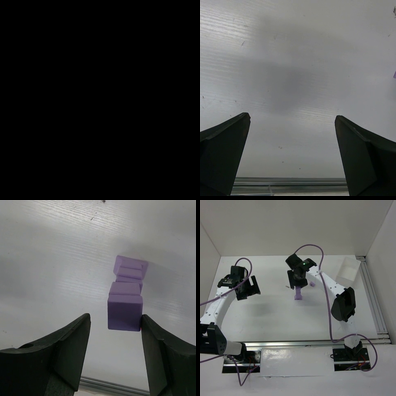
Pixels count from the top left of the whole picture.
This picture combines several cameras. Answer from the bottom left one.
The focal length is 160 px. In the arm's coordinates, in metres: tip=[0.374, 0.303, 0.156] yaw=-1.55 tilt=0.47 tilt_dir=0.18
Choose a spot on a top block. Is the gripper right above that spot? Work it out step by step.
Top block: at (125, 312)
Spot straight below the gripper: (114, 317)
Error right in the picture ≈ 0.010 m
Error up in the picture ≈ 0.009 m
Picture right, in the arm's axes = (cos(yaw), sin(yaw)) = (cos(-1.55), sin(-1.55)) = (0.021, -1.000)
Picture up, in the arm's axes = (-sin(yaw), cos(yaw)) = (1.000, 0.021)
Move = error right * picture right + error up * picture up = 0.010 * (0.021, -1.000) + 0.009 * (1.000, 0.021) = (0.009, -0.010) m
Target = tip + move = (0.374, 0.303) + (0.009, -0.010) = (0.383, 0.293) m
Distance to move = sqrt(0.009^2 + (-0.010)^2) = 0.013 m
Lined up (within 0.02 m)? 0.013 < 0.02, so yes
